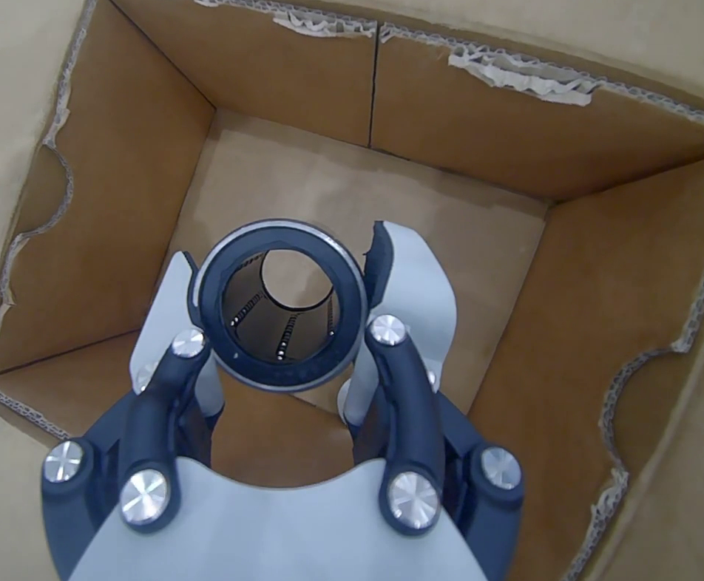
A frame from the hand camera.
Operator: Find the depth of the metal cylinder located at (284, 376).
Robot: ~96 mm.
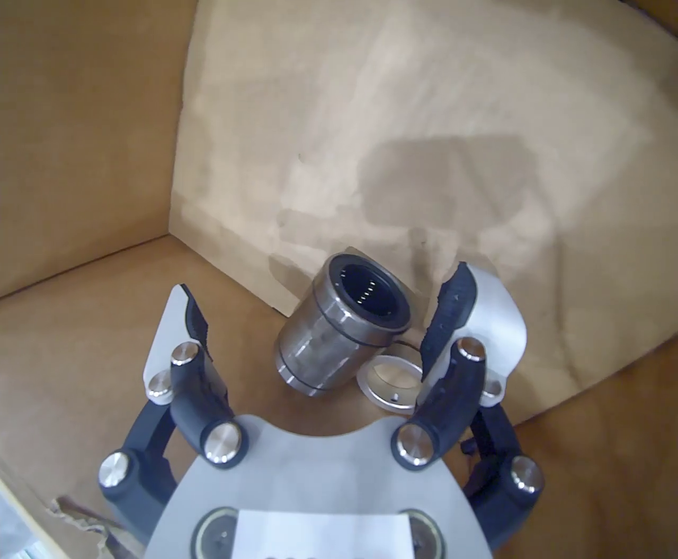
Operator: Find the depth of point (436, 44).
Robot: ~89 mm.
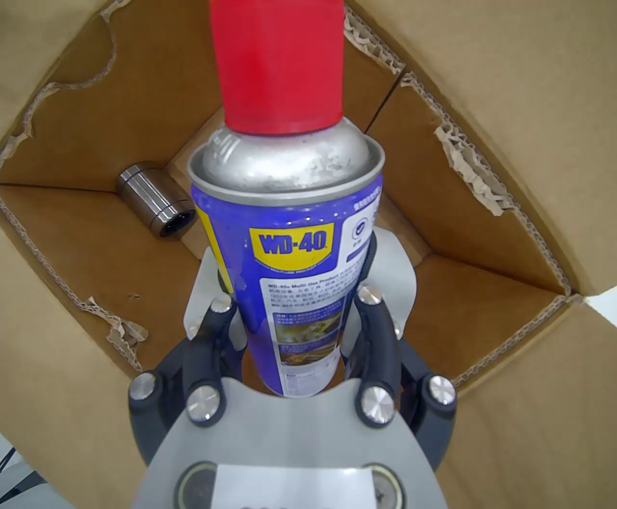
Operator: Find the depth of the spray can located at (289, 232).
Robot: ~60 mm.
